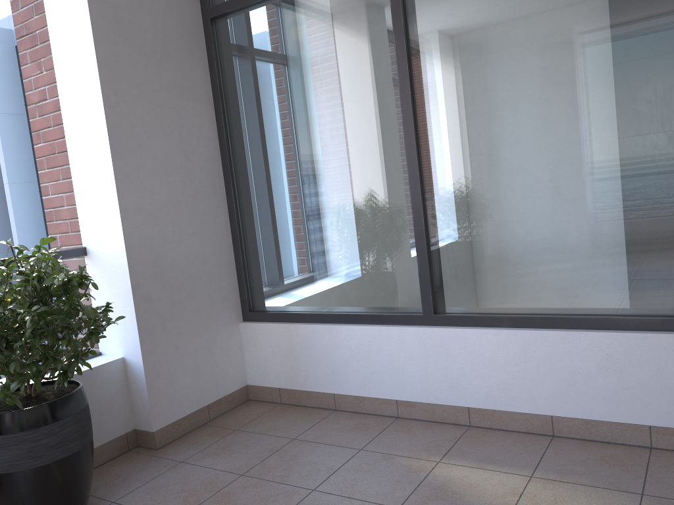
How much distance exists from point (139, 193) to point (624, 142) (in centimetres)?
232

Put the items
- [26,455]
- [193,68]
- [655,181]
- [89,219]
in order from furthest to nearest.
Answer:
[193,68]
[89,219]
[655,181]
[26,455]

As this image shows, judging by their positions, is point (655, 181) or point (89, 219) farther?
point (89, 219)

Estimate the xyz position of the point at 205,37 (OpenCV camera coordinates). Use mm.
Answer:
(-794, -1294, 3514)

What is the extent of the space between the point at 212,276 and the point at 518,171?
1839 millimetres

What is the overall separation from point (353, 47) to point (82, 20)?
1.36 meters

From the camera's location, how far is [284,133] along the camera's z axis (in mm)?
3338

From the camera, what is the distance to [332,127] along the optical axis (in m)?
3.16

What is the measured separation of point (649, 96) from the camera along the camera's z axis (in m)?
2.35

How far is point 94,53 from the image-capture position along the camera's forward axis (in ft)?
9.45

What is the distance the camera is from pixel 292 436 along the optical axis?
3040 millimetres

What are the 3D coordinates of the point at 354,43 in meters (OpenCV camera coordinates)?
(0.09, -1.08, 3.02)

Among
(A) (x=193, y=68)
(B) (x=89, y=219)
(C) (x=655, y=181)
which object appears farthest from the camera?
(A) (x=193, y=68)

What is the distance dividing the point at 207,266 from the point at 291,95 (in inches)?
43.5

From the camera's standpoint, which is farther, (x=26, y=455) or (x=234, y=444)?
(x=234, y=444)

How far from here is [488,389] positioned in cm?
283

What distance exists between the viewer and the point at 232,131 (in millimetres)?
3539

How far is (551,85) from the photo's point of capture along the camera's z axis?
100 inches

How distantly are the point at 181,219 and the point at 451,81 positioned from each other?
5.38 feet

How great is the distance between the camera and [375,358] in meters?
3.15

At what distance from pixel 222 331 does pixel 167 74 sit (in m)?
1.52

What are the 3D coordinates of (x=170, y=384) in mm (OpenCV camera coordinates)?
(-904, 718, 3176)
